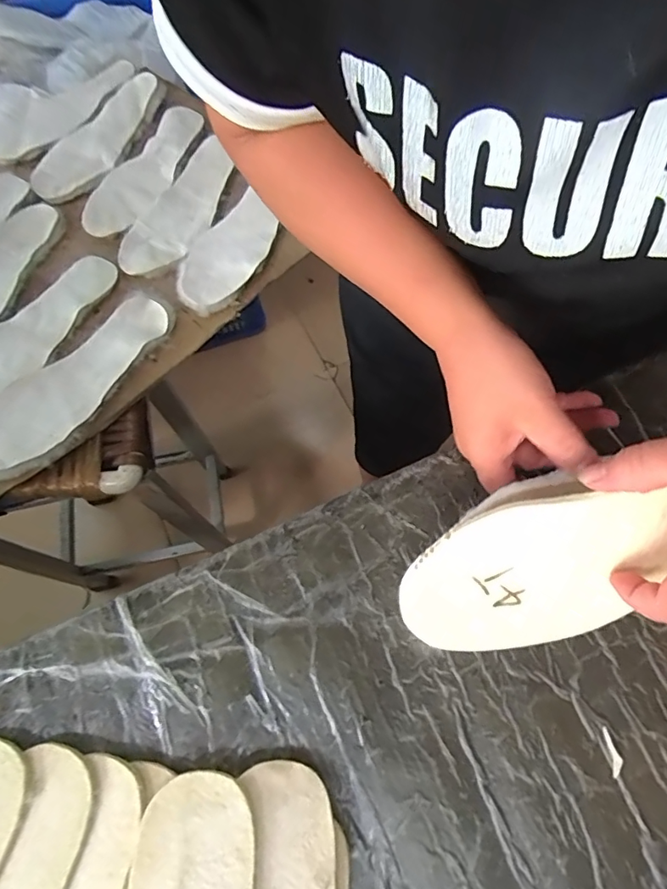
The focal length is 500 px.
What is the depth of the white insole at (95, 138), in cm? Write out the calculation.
Edge pixels: (39, 196), (160, 85)
True size ≈ 24.2 cm
Size in pixels = sqrt((160 - 39)^2 + (196 - 85)^2) = 164 px
Distance from the camera = focal length * true size / size in pixels = 500 * 24.2 / 164 = 73.8 cm
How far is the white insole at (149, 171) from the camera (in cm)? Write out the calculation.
Edge pixels: (199, 114), (90, 234)
True size ≈ 23.1 cm
Size in pixels = sqrt((199 - 90)^2 + (234 - 114)^2) = 162 px
Distance from the camera = focal length * true size / size in pixels = 500 * 23.1 / 162 = 71.3 cm
